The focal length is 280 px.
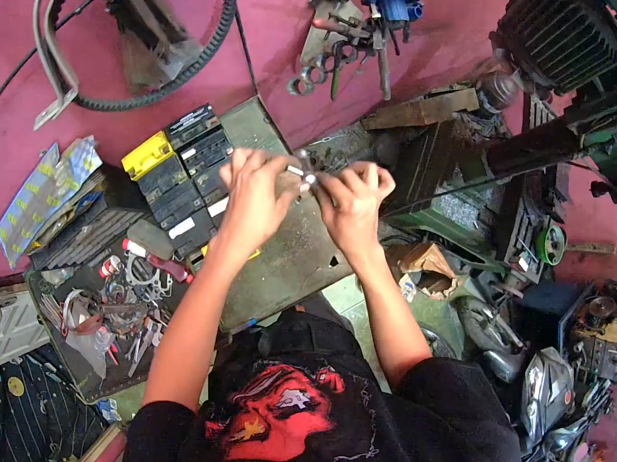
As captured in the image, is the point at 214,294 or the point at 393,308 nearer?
the point at 214,294

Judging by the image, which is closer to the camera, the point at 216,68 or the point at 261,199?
the point at 261,199

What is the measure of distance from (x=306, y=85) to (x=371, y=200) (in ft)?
0.887

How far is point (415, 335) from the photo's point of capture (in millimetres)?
386

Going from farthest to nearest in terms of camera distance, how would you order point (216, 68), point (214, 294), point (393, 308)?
point (216, 68), point (393, 308), point (214, 294)

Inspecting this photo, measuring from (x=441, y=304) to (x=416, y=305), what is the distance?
15.0 centimetres

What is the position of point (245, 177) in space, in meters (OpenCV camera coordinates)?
(-0.075, -0.065, 0.325)

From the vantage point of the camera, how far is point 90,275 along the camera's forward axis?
61.1cm

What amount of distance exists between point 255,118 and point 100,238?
1.597 feet

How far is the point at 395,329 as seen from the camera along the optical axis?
0.377 m

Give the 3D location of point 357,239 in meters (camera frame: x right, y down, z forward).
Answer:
(0.066, 0.011, 0.370)

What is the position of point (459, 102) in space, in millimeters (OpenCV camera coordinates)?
(675, -567, 999)

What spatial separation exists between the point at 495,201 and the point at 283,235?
741 mm

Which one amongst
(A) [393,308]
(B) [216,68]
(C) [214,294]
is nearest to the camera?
(C) [214,294]

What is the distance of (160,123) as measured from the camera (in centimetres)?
53.9

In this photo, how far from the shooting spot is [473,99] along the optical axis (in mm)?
1007

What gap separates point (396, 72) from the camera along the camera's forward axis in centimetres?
90.6

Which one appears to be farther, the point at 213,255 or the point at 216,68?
the point at 216,68

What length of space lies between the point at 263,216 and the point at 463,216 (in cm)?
83.5

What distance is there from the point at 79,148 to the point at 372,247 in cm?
50.7

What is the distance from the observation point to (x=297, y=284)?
641mm

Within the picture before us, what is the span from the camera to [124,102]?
0.294 meters

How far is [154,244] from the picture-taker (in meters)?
0.584
